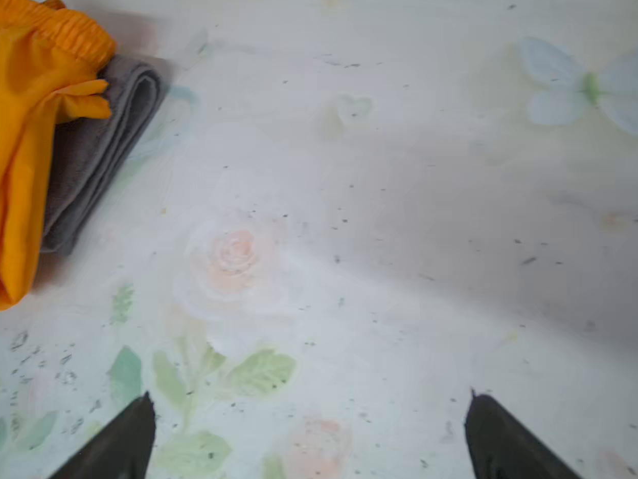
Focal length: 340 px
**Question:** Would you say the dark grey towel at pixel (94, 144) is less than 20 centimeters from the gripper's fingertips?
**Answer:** no

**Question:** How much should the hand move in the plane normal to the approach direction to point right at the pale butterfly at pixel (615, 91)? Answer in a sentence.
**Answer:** The sideways and vertical offset from the gripper's axis to the pale butterfly at pixel (615, 91) is 9.3 inches right and 2.0 inches up.

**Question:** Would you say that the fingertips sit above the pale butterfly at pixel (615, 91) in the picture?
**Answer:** No.

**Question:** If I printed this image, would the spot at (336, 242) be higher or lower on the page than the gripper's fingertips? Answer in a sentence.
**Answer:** In the image, the spot at (336, 242) appears higher than the gripper's fingertips.

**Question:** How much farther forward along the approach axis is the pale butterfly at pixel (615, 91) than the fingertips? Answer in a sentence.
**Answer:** Only counting the approach direction, the pale butterfly at pixel (615, 91) is forward of the fingertip plane by 8.3 inches.

